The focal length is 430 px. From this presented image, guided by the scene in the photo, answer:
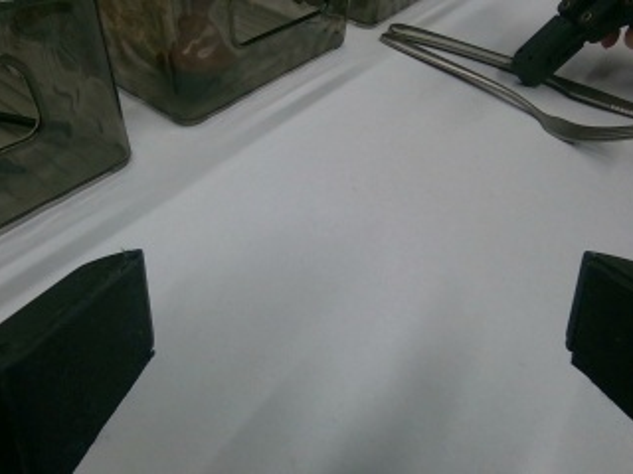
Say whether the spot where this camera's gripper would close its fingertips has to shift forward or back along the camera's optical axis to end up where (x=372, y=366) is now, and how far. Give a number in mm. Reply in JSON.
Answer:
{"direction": "forward", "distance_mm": 35}

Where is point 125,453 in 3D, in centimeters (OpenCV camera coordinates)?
(-5.5, 6.2, 12.3)

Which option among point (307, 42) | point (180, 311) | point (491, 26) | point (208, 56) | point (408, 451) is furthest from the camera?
point (491, 26)

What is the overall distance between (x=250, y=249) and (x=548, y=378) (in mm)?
122

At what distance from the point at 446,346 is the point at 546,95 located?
219 millimetres

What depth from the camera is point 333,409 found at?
5.40 inches

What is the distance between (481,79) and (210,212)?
0.206 m

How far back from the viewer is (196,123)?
22.7 centimetres

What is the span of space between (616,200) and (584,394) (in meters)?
0.122

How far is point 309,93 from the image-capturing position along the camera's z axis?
0.259 meters

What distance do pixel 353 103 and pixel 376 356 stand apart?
0.161 metres

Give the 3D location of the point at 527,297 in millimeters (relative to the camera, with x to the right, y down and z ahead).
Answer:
(86, 25, 175)

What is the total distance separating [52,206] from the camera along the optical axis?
7.09 inches

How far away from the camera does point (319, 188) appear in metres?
0.205

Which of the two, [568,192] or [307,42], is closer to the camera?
[568,192]

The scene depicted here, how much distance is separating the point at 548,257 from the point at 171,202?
17.0 cm

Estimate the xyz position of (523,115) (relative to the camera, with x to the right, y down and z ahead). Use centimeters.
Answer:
(13.1, -7.7, 26.9)

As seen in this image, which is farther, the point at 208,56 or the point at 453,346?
the point at 208,56

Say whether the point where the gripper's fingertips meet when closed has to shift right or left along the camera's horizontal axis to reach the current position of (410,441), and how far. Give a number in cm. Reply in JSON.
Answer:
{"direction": "right", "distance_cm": 1.9}

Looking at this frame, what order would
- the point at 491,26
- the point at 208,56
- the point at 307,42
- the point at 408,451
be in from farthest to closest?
the point at 491,26 → the point at 307,42 → the point at 208,56 → the point at 408,451

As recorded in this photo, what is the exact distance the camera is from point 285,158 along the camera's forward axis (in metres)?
0.217

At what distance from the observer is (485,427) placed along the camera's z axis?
0.138 metres

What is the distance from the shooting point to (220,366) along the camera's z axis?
143 millimetres

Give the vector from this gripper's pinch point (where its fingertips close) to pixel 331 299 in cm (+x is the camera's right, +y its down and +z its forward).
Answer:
(-0.5, 1.6, 5.1)

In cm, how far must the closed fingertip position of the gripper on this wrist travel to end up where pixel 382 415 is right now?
5.6

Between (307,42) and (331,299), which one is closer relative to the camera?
(331,299)

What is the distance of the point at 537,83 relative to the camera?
0.290 metres
